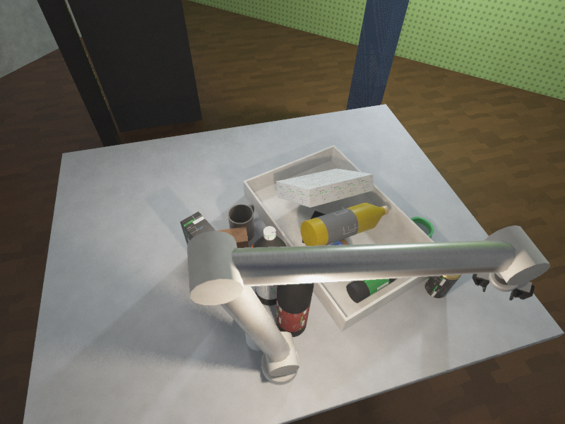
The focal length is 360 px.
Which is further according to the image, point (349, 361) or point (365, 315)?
point (365, 315)

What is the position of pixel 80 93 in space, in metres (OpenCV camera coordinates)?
(-1.119, -0.656, 2.017)

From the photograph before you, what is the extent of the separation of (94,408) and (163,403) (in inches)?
6.52

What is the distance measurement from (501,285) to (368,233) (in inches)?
20.21

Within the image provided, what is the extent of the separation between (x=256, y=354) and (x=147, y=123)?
2027 millimetres

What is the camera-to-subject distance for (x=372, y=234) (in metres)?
1.25

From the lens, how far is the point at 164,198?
4.362 ft

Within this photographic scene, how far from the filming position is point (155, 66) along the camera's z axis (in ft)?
7.34

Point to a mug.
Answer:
(242, 216)

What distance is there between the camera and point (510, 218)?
6.928ft

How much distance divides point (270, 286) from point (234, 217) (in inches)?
12.74

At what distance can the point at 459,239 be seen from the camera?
1247 mm

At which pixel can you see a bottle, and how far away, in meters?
(293,307), 0.867 meters

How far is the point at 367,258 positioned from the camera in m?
0.56

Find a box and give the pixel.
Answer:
(324,186)

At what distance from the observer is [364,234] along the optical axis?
124.7 centimetres

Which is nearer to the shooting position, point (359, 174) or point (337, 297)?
point (337, 297)

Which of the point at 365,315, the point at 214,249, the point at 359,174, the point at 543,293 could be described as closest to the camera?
the point at 214,249

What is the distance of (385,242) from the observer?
1227mm

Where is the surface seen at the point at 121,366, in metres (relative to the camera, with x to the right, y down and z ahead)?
(-0.423, 0.406, 0.957)
